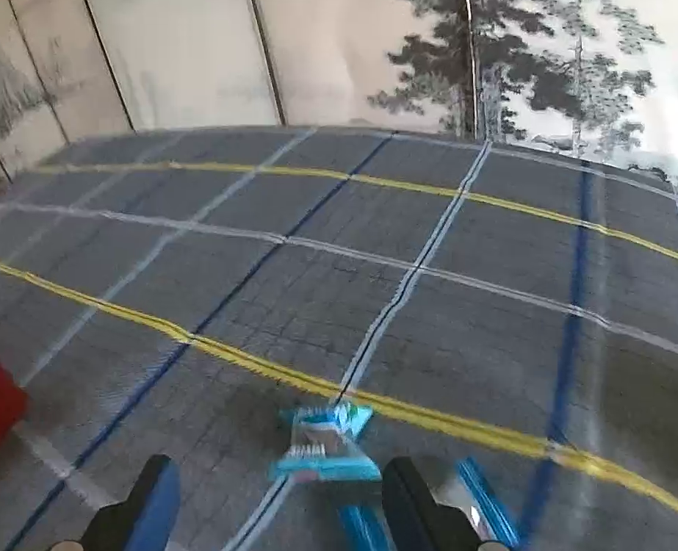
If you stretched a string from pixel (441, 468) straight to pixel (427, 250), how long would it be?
Around 0.162 metres, point to point.
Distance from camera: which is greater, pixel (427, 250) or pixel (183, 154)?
Pixel (183, 154) sits farther back.
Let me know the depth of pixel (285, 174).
Pixel (285, 174) sits about 0.434 metres away.
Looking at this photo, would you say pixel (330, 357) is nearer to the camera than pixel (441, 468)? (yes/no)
No
